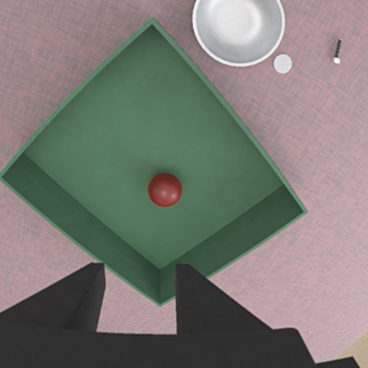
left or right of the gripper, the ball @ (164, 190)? Right
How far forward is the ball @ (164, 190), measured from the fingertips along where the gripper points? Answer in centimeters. 25 centimeters
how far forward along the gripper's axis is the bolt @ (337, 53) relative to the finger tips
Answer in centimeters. 25 centimeters
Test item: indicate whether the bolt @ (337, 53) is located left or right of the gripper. Right
